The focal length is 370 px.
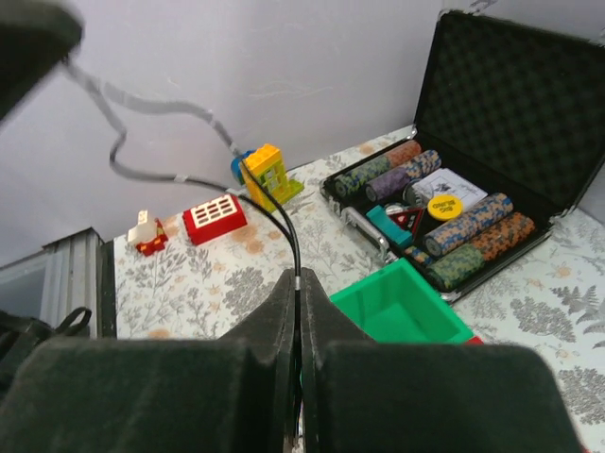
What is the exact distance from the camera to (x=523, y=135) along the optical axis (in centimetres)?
52.4

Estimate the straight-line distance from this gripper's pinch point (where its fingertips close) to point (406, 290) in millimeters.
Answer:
337

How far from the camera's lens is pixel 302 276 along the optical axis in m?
0.13

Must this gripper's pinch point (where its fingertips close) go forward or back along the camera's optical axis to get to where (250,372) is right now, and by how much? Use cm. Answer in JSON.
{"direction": "back", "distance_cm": 10.9}

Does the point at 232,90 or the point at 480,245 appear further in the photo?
the point at 232,90

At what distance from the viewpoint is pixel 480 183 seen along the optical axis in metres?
0.58

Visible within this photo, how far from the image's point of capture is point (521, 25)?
0.48 m

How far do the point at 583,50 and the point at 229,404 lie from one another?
564 millimetres

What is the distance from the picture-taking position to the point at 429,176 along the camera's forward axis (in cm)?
61.8

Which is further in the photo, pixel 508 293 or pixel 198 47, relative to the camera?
pixel 198 47

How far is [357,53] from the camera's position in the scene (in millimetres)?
682

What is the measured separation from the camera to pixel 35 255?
0.69 metres

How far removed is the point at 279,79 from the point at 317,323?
2.162ft

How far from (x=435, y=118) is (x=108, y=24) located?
538 millimetres

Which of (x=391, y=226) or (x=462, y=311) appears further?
(x=391, y=226)

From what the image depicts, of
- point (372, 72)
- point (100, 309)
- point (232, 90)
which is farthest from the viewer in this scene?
point (372, 72)

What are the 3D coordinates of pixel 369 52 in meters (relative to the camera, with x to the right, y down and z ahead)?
(0.123, -0.332, 0.687)

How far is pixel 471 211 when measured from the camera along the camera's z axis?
20.70 inches

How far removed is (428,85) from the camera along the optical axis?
0.63m

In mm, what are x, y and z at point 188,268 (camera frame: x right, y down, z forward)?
(-185, 62, 602)

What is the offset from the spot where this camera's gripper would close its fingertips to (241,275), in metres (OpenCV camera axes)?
(-0.093, 0.050, 0.426)

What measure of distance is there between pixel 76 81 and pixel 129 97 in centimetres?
7.7

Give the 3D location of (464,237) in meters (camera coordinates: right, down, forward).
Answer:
(0.222, 0.009, 0.508)

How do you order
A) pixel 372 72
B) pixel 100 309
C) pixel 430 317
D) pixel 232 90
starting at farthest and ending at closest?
pixel 372 72 → pixel 232 90 → pixel 100 309 → pixel 430 317

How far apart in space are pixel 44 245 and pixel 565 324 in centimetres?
84.6

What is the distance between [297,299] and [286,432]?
44mm

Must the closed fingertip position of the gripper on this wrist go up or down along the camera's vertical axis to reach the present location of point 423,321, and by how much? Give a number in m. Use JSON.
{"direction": "down", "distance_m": 0.091}
